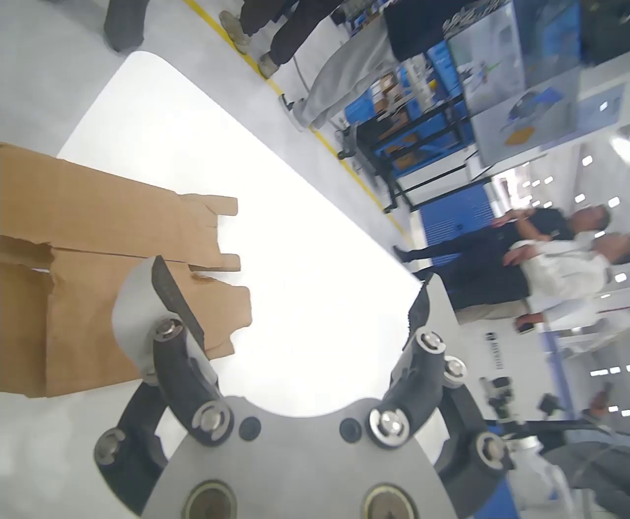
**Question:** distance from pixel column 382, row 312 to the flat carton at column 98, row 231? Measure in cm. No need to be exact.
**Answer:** about 51 centimetres

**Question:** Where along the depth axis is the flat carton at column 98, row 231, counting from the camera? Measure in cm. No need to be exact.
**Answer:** about 15 centimetres

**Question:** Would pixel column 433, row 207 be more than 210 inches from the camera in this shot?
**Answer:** no

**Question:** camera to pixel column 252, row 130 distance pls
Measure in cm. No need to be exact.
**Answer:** about 131 centimetres

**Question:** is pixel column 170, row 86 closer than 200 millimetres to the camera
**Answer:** no

